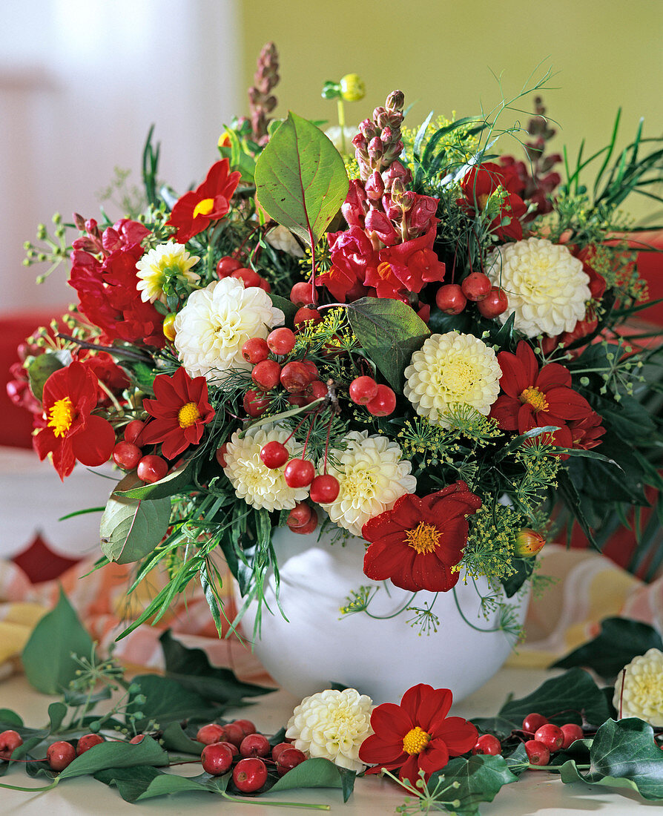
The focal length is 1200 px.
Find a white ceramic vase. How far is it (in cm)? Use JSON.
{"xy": [369, 637], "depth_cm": 76.3}
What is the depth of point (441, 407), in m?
0.706
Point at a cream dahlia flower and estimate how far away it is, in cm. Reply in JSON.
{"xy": [222, 326], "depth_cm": 70.9}
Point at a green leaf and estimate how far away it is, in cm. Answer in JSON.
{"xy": [301, 178], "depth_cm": 71.1}
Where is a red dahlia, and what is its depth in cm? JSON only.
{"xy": [417, 734], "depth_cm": 70.9}
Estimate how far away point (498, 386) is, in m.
0.715
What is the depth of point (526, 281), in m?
0.748
